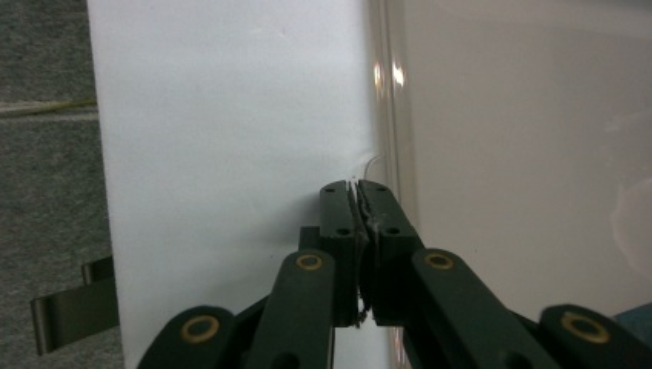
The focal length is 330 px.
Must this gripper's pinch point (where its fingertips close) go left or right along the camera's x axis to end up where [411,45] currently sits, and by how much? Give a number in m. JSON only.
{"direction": "right", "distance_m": 0.023}

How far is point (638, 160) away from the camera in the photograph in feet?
0.571

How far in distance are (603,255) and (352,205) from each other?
0.153m

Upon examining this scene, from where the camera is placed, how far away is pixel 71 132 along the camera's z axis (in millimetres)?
590

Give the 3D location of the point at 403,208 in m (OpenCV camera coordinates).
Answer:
(0.026, 0.008, 0.114)

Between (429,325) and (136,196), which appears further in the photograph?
(136,196)

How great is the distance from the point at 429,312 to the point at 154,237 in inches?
3.12

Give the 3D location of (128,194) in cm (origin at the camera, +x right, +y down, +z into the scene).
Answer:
(-5.7, 0.3, 9.5)

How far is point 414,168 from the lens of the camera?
0.114 metres

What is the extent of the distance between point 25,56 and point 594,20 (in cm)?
77.8

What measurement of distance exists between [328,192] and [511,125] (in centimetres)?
10.0

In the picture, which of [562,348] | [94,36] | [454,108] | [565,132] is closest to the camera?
[562,348]

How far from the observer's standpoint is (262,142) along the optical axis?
0.108 meters

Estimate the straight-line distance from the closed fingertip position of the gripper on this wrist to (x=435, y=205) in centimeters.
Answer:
3.0

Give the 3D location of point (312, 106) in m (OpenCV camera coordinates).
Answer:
(-0.004, -0.026, 0.114)

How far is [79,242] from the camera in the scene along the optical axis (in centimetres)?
59.1

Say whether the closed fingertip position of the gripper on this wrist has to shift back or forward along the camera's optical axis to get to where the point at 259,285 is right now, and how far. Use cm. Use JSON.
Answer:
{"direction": "back", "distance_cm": 2.0}

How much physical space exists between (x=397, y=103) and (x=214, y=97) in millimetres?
65

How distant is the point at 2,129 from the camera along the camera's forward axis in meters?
0.557

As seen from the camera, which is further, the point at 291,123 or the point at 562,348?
the point at 291,123

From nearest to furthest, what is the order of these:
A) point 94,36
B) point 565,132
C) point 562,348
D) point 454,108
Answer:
point 562,348, point 94,36, point 454,108, point 565,132

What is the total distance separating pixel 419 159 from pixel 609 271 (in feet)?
0.436

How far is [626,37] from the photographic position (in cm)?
17.1

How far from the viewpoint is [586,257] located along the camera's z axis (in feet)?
0.530

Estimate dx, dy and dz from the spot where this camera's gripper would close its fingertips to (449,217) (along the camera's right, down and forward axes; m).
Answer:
(0.036, 0.005, 0.009)

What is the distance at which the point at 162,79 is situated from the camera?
0.319 feet

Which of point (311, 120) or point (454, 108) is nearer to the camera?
point (311, 120)
